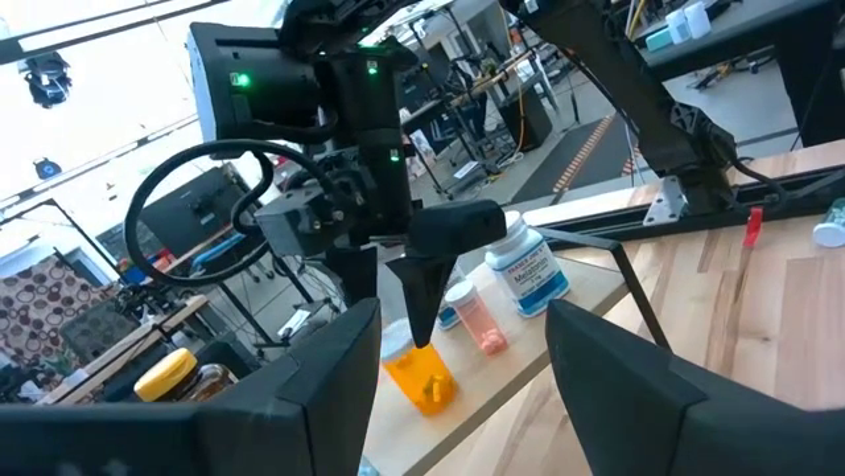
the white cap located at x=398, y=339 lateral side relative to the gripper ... Left.
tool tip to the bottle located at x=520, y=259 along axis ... 0.236 metres.
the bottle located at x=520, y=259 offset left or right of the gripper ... 0.068 metres right.
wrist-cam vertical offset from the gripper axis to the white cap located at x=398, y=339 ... 0.127 metres down.
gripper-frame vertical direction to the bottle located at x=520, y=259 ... Down.
